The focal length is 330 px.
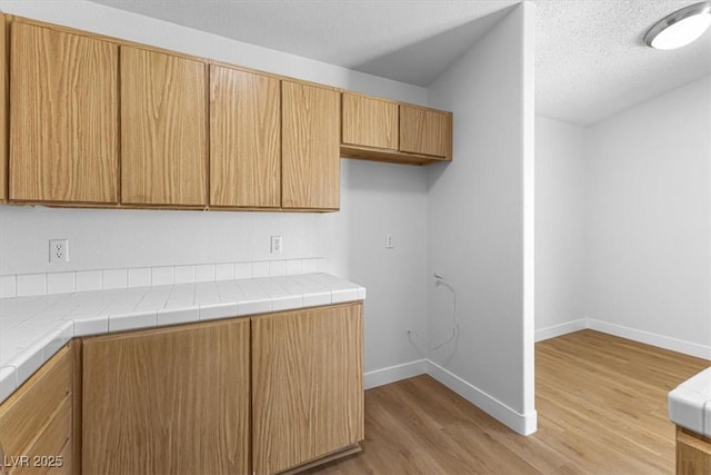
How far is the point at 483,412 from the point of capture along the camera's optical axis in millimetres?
2199

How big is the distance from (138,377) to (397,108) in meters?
2.09

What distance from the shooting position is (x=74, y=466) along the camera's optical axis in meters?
1.22

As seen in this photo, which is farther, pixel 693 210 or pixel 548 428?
pixel 693 210

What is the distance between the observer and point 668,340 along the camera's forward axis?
3236 millimetres

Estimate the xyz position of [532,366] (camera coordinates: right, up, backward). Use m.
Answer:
(1.09, -0.79, -1.99)

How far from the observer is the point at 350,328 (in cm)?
172

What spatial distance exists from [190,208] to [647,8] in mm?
2963

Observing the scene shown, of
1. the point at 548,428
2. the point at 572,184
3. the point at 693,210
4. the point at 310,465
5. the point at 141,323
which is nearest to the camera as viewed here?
the point at 141,323

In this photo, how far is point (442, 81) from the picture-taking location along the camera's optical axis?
2.61m

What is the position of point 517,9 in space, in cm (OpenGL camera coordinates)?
(95, 134, -191)

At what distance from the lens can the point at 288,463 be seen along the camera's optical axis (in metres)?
1.59

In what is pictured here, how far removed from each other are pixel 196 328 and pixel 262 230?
874 millimetres

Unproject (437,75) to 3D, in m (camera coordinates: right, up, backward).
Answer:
(0.66, 1.30, -2.62)

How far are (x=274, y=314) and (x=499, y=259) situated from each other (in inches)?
56.8

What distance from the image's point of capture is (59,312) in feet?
4.32

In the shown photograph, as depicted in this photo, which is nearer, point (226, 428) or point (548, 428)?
point (226, 428)

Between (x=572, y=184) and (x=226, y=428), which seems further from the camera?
(x=572, y=184)

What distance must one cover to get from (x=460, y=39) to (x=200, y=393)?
257 cm

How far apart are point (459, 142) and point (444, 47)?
657 mm

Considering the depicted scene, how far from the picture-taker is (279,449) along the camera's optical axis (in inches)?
61.7

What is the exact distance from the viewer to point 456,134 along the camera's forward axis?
245 cm

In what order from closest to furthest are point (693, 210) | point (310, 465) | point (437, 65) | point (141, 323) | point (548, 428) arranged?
point (141, 323), point (310, 465), point (548, 428), point (437, 65), point (693, 210)
